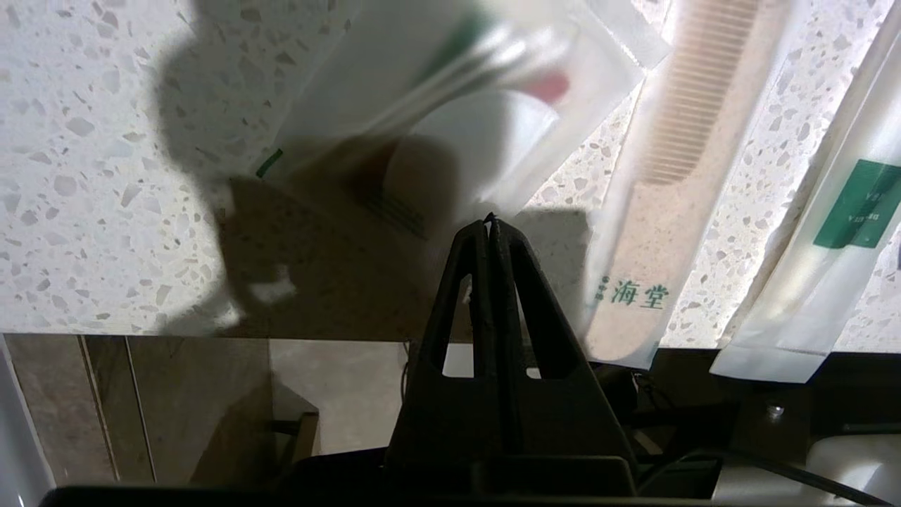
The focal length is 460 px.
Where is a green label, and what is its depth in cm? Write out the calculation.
Pixel: (859, 219)
Edges: (843, 246), (888, 165)
Size in pixels = sqrt((888 - 843)^2 + (246 - 165)^2) = 93 px
Physical size: about 2.7 cm
Distance = focal length * physical size / size in pixels = 460 * 2.7 / 93 = 13.4 cm
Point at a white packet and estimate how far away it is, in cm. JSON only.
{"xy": [777, 351], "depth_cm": 17.0}
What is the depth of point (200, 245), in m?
0.136
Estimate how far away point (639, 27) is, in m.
0.124
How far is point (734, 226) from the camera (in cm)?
15.3
